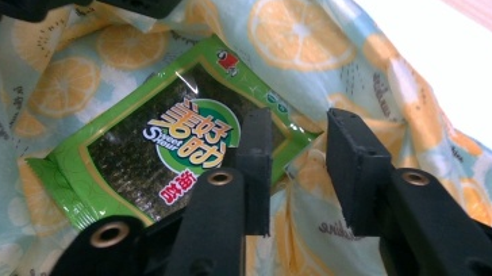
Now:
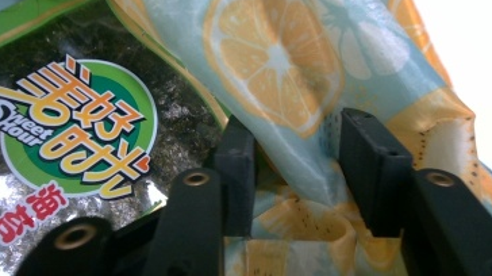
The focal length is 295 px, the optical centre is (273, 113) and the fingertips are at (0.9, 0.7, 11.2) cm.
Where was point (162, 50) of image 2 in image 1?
[237, 88]
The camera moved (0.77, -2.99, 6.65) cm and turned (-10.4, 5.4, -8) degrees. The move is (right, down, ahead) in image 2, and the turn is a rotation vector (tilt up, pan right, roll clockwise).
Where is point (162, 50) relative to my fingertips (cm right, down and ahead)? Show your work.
Match in image 1: (237, 88)
Lens distortion: small
Without the rotation = (237, 88) rotated by (10.4, -5.4, 8) degrees = (215, 25)
Disparity in x = 215 − 162 = 53 px
Pixels from centre = 215 − 273 = -58 px
Depth = (focal length × move right − pixels from centre × move ahead) ÷ disparity = (295 × 0.77 − (-58) × 6.65) ÷ 53 = (227.15 − (-385.7)) ÷ 53 = 612.85 ÷ 53 = 11.6 cm
Right of the camera = (x − centre x) × depth ÷ focal length = (162 − 273) × 11.6 ÷ 295 = -4.4 cm
Down from the camera = (y − centre y) × depth ÷ focal length = (50 − 113) × 11.6 ÷ 295 = -2.5 cm
From the fingertips = (right, down, depth) − fingertips = (-4.4, -2.5, 11.6) − (0.9, 0.7, 11.2) = (-5.3, -3.2, 0.4) cm
Would the fingertips close on that exact spot? no
